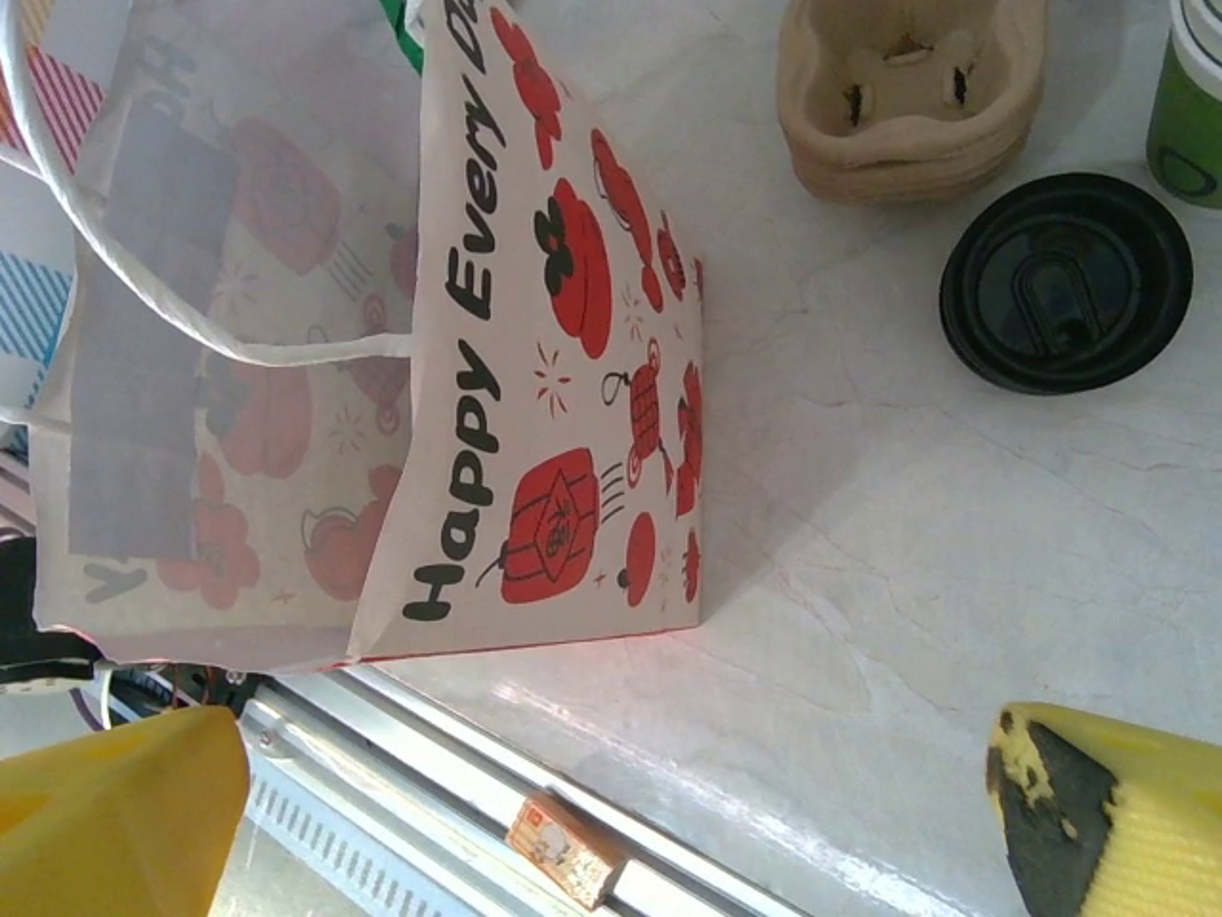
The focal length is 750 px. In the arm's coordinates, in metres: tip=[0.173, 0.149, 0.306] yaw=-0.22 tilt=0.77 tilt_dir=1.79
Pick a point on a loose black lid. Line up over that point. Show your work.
Loose black lid: pixel (1066, 281)
Spot straight below the gripper: (851, 660)
Error right in the image ≈ 0.107 m
Error up in the image ≈ 0.160 m
Image right, in the arm's axes = (cos(yaw), sin(yaw)) = (cos(-0.22), sin(-0.22)) = (0.976, -0.218)
Image up, in the arm's axes = (-sin(yaw), cos(yaw)) = (0.218, 0.976)
Move = error right × image right + error up × image up = 0.107 × (0.976, -0.218) + 0.160 × (0.218, 0.976) = (0.139, 0.133) m
Goal = tip + move = (0.173, 0.149) + (0.139, 0.133) = (0.312, 0.282) m
Distance to move = √(0.139² + 0.133²) = 0.192 m
Lined up before moving (within 0.02 m)? 0.192 ≥ 0.02, so no
